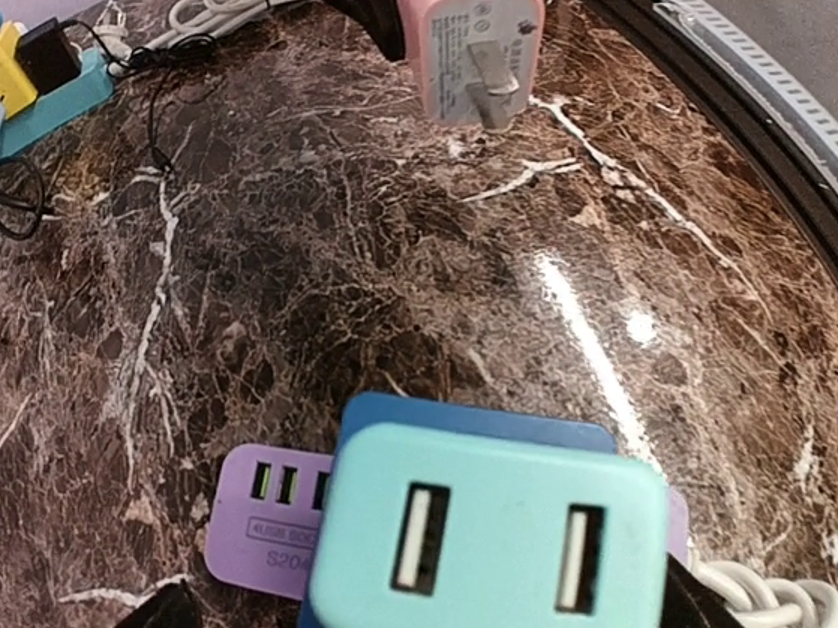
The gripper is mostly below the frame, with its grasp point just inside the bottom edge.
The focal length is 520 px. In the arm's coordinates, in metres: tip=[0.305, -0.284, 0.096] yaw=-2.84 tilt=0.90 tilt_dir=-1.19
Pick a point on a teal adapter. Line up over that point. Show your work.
Teal adapter: at (487, 556)
Going straight down, the gripper lands at: (389, 613)
Gap right in the image ≈ 0.015 m
Gap up in the image ≈ 0.008 m
Image right, in the arm's axes = (cos(yaw), sin(yaw)) = (cos(-2.84), sin(-2.84)) = (-0.955, -0.297)
Image up, in the arm's axes = (-sin(yaw), cos(yaw)) = (0.297, -0.955)
Move = gap right × image right + gap up × image up = 0.015 × (-0.955, -0.297) + 0.008 × (0.297, -0.955) = (-0.012, -0.012) m
Target = tip + move = (0.305, -0.284) + (-0.012, -0.012) = (0.293, -0.296) m
Distance to move = √((-0.012)² + (-0.012)²) = 0.017 m
Lined up already (within 0.02 m)? 0.017 < 0.02, so yes
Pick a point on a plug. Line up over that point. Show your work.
Plug: at (468, 39)
Going straight down, the gripper lands at: (389, 613)
Gap right in the image ≈ 0.024 m
Gap up in the image ≈ 0.103 m
Image right, in the arm's axes = (cos(yaw), sin(yaw)) = (cos(-2.84), sin(-2.84)) = (-0.955, -0.297)
Image up, in the arm's axes = (-sin(yaw), cos(yaw)) = (0.297, -0.955)
Move = gap right × image right + gap up × image up = 0.024 × (-0.955, -0.297) + 0.103 × (0.297, -0.955) = (0.008, -0.105) m
Target = tip + move = (0.305, -0.284) + (0.008, -0.105) = (0.313, -0.389) m
Distance to move = √(0.008² + (-0.105)²) = 0.105 m
Lined up already (within 0.02 m)? 0.105 ≥ 0.02, so no
